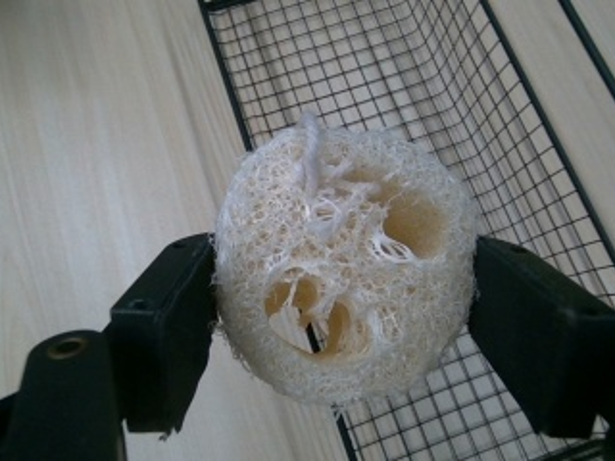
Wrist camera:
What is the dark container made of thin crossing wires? A wire basket
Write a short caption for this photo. Gripper holding a loofah over a wire basket
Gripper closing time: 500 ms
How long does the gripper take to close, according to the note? 500 ms
Could you estimate how far the loofah at (343,264) is from the camera? approx. 8.5 centimeters
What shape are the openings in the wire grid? Small squares
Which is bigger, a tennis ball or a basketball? A basketball
